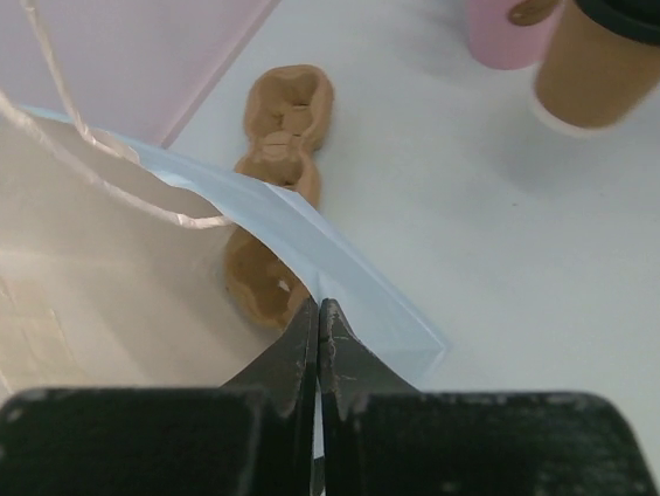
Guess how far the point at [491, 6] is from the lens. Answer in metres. 0.448
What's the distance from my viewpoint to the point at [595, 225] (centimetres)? 44.6
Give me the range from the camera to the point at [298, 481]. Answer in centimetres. 6.2
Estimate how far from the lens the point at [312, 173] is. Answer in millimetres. 501
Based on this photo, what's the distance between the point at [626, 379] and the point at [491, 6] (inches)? 14.6
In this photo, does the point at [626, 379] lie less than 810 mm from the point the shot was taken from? Yes
